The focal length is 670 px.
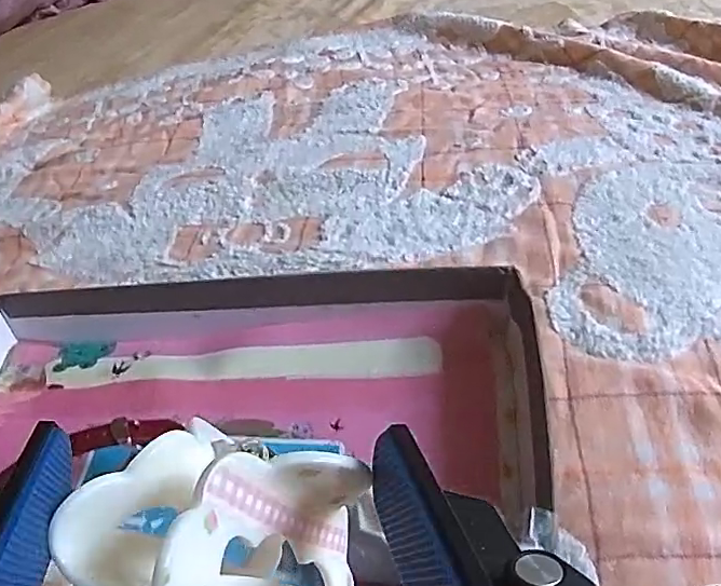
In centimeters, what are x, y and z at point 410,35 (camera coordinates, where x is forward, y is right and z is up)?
(68.8, 6.3, 27.9)

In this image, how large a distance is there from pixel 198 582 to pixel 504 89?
0.531 metres

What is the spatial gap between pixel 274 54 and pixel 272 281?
17.85 inches

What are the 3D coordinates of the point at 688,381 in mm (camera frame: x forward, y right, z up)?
(277, 153, -40)

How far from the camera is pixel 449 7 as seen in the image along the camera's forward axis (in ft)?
2.516

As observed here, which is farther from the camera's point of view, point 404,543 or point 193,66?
point 193,66

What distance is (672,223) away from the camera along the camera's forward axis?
0.372 m

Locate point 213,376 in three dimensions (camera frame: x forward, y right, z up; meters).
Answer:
(0.331, -0.074, -0.043)

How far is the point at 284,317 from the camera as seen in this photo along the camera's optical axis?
1.110 feet

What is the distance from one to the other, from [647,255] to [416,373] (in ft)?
0.506

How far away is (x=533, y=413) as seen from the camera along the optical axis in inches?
9.92

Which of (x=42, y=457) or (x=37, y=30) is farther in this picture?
(x=37, y=30)

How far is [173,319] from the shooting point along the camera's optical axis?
13.72 inches

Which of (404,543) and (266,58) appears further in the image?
(266,58)

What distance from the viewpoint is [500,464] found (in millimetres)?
266

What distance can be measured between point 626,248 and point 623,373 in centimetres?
9.9

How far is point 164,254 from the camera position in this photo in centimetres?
42.6

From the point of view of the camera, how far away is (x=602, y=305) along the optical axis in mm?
327

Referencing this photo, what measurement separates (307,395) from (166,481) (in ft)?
0.694

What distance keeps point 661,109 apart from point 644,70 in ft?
0.178

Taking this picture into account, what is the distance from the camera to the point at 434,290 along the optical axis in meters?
0.322

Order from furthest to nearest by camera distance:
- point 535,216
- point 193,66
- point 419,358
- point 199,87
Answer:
point 193,66 > point 199,87 > point 535,216 > point 419,358

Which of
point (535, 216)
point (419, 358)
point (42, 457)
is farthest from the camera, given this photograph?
point (535, 216)
